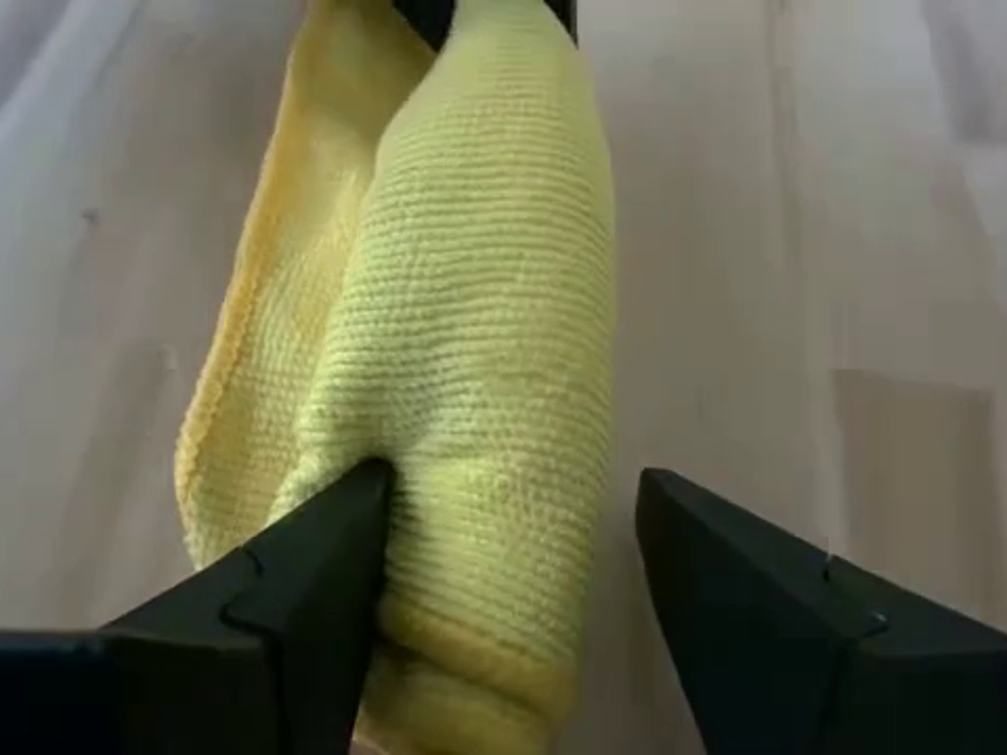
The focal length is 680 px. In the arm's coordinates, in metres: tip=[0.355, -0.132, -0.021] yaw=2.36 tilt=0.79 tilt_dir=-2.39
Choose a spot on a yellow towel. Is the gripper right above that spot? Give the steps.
Yellow towel: pixel (410, 349)
Going straight down, the gripper lands at: (527, 502)
Error right in the image ≈ -0.019 m
Error up in the image ≈ 0.021 m
Image right, in the arm's axes = (cos(yaw), sin(yaw)) = (cos(2.36), sin(2.36)) = (-0.710, 0.704)
Image up, in the arm's axes = (-sin(yaw), cos(yaw)) = (-0.704, -0.710)
Move = error right × image right + error up × image up = -0.019 × (-0.710, 0.704) + 0.021 × (-0.704, -0.710) = (-0.001, -0.028) m
New position = tip + move = (0.355, -0.132) + (-0.001, -0.028) = (0.354, -0.160) m
Length of the move = √((-0.001)² + (-0.028)²) = 0.028 m
Lined up (within 0.02 m)? 0.028 ≥ 0.02, so no
